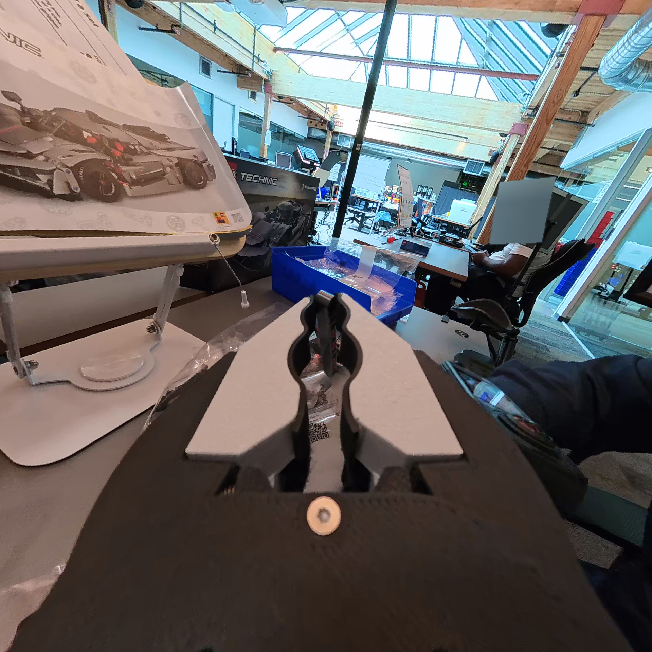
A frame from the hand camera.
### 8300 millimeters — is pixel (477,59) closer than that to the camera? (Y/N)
Y.

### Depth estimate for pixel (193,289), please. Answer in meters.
0.581 meters.

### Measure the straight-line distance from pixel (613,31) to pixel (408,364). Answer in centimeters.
575.8 centimeters.

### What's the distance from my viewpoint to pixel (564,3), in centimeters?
269.6 centimeters.

